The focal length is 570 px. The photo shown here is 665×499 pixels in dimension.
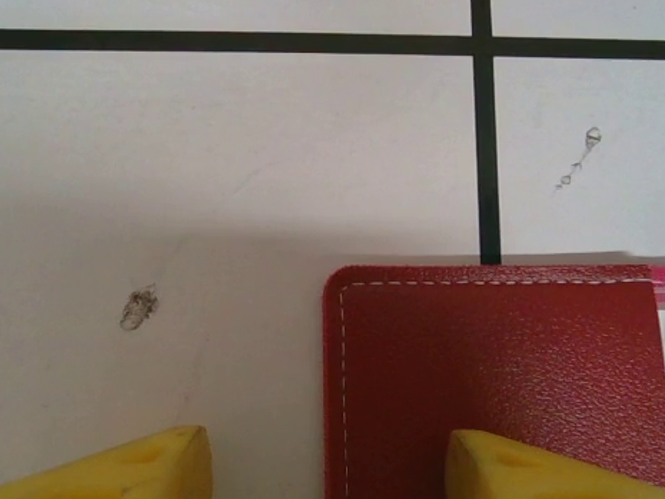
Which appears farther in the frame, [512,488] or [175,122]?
[175,122]

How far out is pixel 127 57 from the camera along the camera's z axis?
0.103 metres

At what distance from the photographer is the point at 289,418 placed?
9.8cm

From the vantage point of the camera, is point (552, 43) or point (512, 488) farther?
point (552, 43)

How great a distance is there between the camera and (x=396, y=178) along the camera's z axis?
0.340 ft

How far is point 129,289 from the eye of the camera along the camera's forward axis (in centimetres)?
9.8

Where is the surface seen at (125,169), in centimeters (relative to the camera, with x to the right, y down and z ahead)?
(-3.7, -1.4, 10.0)

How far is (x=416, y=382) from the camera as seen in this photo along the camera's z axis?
95mm

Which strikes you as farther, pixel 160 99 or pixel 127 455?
pixel 160 99

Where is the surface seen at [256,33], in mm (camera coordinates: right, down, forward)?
(-14, -40, 105)

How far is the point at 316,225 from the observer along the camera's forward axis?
10.2 cm

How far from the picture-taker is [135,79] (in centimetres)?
10.2

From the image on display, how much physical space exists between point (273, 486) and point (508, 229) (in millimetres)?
62

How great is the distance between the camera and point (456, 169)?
0.343 feet

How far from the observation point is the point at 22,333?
0.096m

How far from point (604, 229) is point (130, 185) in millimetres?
87

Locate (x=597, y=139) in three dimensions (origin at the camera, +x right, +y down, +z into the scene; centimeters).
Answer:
(5.0, -2.1, 10.7)

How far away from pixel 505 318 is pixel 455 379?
0.045 feet

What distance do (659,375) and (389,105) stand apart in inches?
2.63

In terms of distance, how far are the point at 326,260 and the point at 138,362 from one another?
3.7 cm

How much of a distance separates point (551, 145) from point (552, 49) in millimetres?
19
